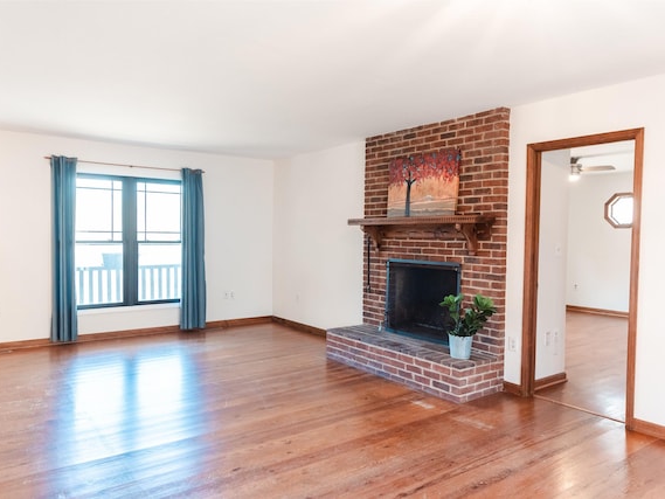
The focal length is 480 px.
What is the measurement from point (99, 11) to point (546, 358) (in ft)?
13.4

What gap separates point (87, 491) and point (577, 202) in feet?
28.0

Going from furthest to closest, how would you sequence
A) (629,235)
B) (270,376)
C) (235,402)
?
(629,235), (270,376), (235,402)

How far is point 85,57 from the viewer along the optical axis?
2.93m

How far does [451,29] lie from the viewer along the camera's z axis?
8.10ft

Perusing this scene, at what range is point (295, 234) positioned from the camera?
6.78 m

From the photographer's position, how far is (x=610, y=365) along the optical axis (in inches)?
195

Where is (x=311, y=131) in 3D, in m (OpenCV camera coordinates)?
(-0.22, -1.23, 5.04)

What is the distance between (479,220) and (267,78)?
2.00 meters

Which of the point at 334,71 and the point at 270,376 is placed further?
the point at 270,376

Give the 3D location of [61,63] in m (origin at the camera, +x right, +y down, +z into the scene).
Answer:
(-1.71, -1.17, 3.04)

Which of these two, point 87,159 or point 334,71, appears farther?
point 87,159

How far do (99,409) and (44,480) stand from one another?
106 centimetres

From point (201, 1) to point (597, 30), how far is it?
78.1 inches

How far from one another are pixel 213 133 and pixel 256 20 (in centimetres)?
290

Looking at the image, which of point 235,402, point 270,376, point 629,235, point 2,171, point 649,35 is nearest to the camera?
point 649,35

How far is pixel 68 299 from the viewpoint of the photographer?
18.0 feet

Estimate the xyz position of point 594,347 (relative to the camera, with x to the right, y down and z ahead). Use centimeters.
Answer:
(310, 116, 575)

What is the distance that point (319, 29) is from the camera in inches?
98.5

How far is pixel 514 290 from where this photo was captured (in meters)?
4.03

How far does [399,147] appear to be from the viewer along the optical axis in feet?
16.4

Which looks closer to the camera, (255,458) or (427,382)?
(255,458)

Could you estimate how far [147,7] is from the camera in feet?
7.47
